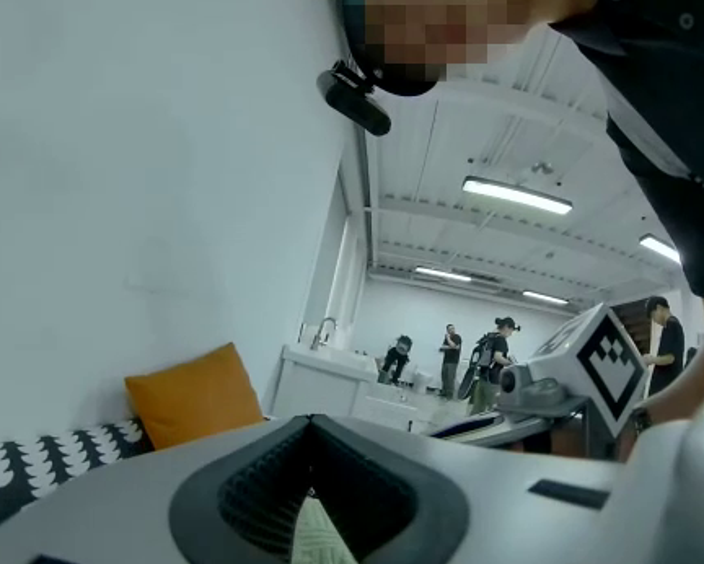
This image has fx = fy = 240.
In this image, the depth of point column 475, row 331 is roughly 5.23 m.
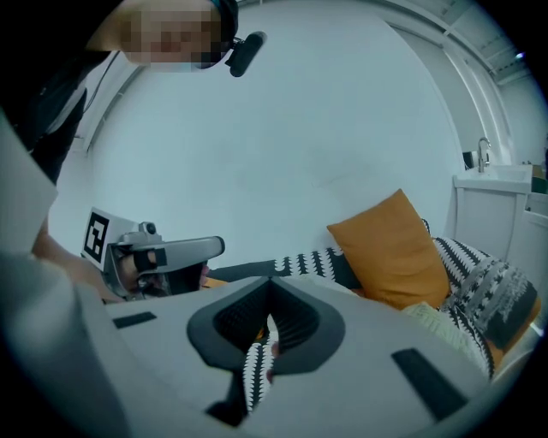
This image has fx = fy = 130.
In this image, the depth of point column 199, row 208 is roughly 0.64 m.
